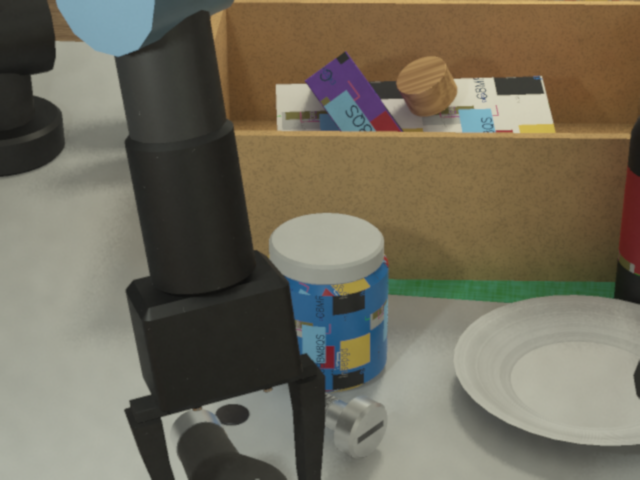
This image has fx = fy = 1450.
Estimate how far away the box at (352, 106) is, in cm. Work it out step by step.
Actual size ≈ 3.9 cm
Opposite edges: (334, 120), (374, 91)
Size in pixels = √((374 − 334)² + (120 − 91)²) = 49 px
Depth = focal length × actual size / size in pixels = 1450 × 3.9 / 49 = 115.4 cm
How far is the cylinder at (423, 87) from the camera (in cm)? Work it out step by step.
Actual size ≈ 4.3 cm
Opposite edges: (403, 98), (450, 74)
Size in pixels = √((450 − 403)² + (98 − 74)²) = 53 px
Depth = focal length × actual size / size in pixels = 1450 × 4.3 / 53 = 117.6 cm
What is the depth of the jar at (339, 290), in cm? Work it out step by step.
Actual size ≈ 11.8 cm
Opposite edges: (315, 214), (369, 380)
Size in pixels = √((369 − 315)² + (380 − 214)²) = 175 px
Depth = focal length × actual size / size in pixels = 1450 × 11.8 / 175 = 97.8 cm
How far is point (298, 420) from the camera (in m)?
0.702
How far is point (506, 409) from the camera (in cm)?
93.7
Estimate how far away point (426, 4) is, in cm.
131.0
